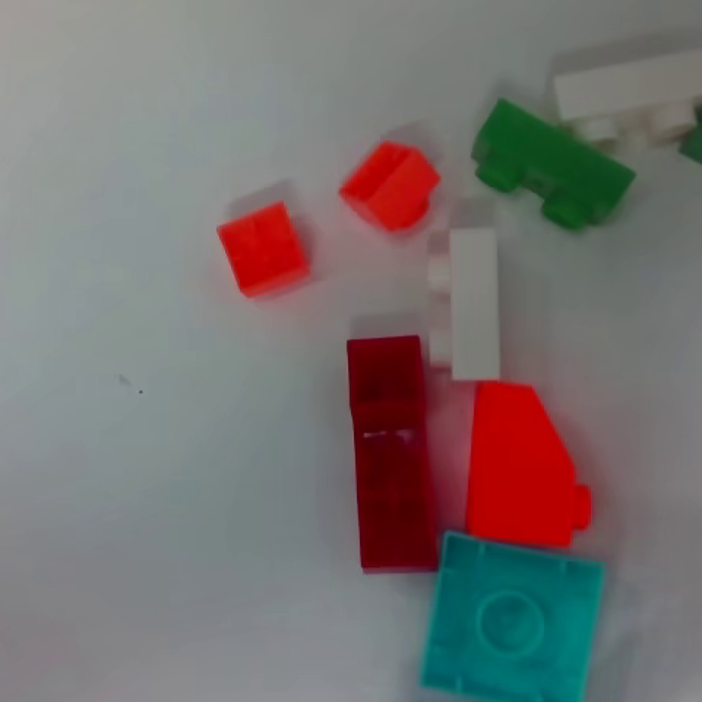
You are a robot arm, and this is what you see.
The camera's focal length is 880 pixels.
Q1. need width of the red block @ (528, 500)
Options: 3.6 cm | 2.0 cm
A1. 2.0 cm

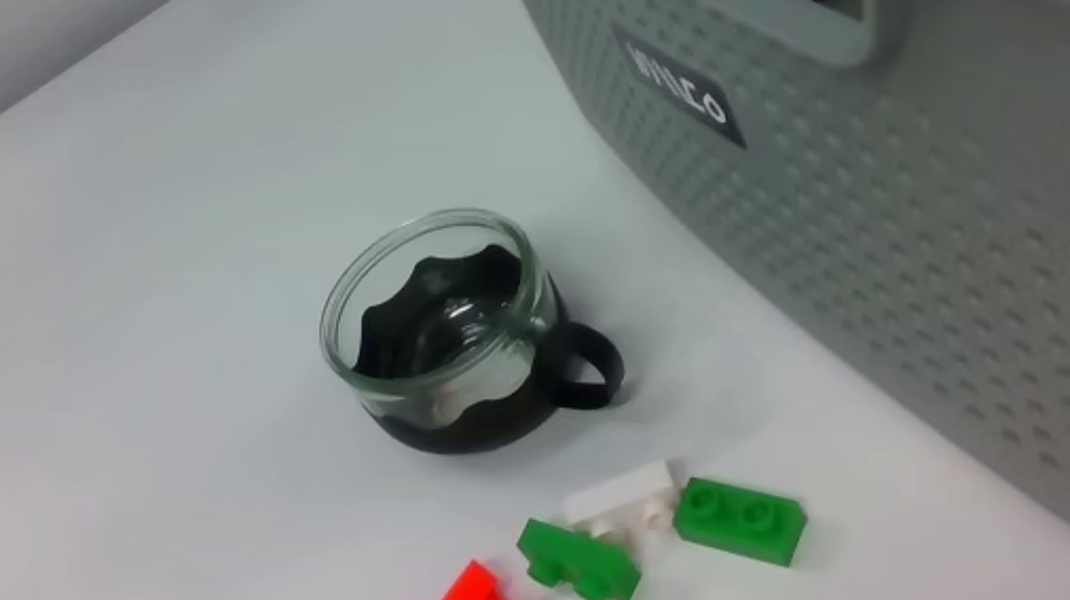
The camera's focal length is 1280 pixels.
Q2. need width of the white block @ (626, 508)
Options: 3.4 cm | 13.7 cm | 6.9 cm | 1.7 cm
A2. 1.7 cm

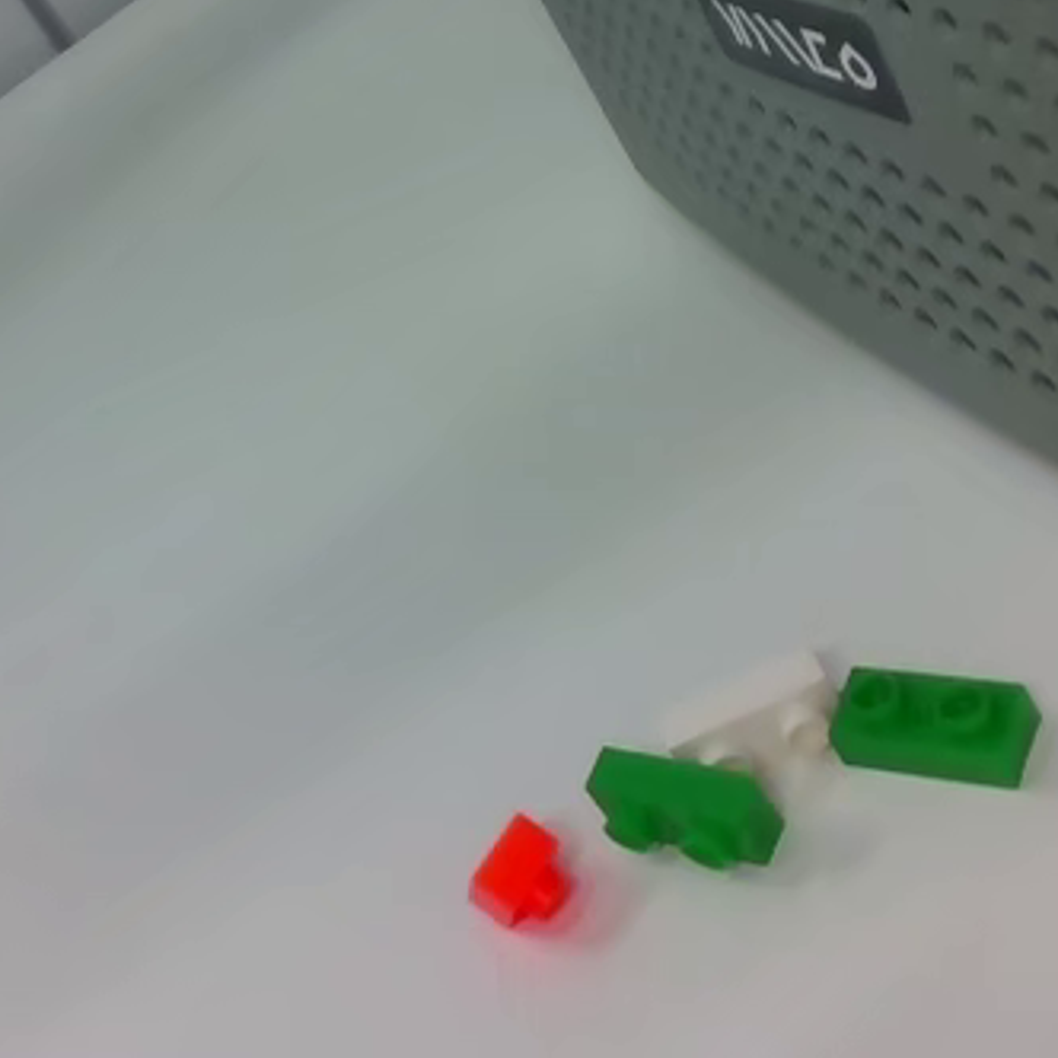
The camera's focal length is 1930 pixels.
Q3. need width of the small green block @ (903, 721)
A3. 1.7 cm

